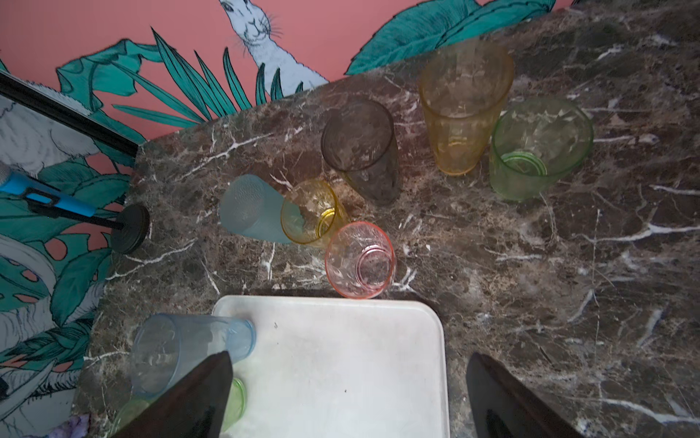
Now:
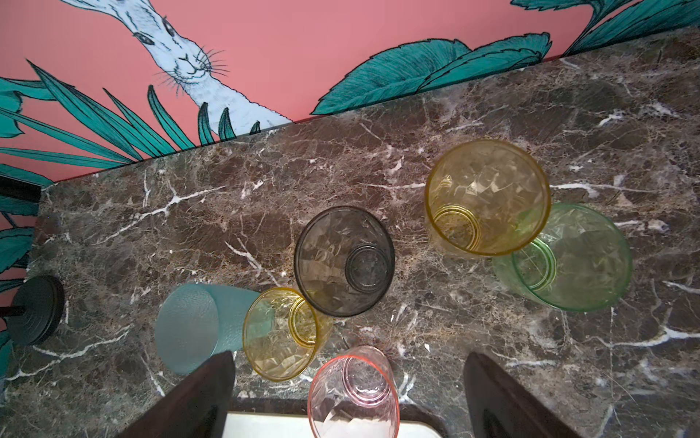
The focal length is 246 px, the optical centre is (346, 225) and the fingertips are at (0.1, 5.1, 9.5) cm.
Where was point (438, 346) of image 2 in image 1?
[438, 246]
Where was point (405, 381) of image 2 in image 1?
[407, 274]
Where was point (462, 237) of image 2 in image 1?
[464, 159]
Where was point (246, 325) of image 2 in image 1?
[283, 208]
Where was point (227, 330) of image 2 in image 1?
[270, 211]
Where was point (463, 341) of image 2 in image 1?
[460, 241]
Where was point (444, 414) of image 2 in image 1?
[439, 299]
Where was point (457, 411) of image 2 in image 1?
[450, 297]
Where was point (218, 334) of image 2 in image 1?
[263, 211]
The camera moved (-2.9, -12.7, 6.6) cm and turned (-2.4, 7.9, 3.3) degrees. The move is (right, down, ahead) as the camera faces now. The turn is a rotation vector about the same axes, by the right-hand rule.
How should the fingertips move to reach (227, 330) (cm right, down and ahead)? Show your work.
Same point in image 1: (270, 211)
Lens distortion: small
Corrected for the turn = (270, 211) rotated by (2.4, -7.9, -3.3) degrees = (230, 205)
Shift in y = 205 - 330 = -125 px
Pixels from centre = 205 - 225 = -20 px
Depth = (focal length · move down - pixels from centre · move ahead) / shift = (246 · (-12.7) - (-20) · 6.6) / (-125) = (-3124.2 - (-132)) / (-125) = -2992.2 / (-125) = 23.9 cm
Right of the camera ≈ -11.6 cm
Down from the camera ≈ 9.5 cm
From the fingertips = (right, down, depth) - fingertips = (-11.6, 9.5, 23.9) - (0.1, 5.1, 9.5) = (-11.7, 4.4, 14.4) cm
Between the fingers? no
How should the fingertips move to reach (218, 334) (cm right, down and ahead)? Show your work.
Same point in image 1: (263, 211)
Lens distortion: small
Corrected for the turn = (263, 211) rotated by (2.4, -7.9, -3.3) degrees = (222, 206)
Shift in y = 206 - 334 = -128 px
Pixels from centre = 206 - 225 = -19 px
Depth = (focal length · move down - pixels from centre · move ahead) / shift = (246 · (-12.7) - (-19) · 6.6) / (-128) = (-3124.2 - (-125.4)) / (-128) = -2998.8 / (-128) = 23.4 cm
Right of the camera ≈ -12.2 cm
Down from the camera ≈ 9.7 cm
From the fingertips = (right, down, depth) - fingertips = (-12.2, 9.7, 23.4) - (0.1, 5.1, 9.5) = (-12.3, 4.6, 13.9) cm
Between the fingers? no
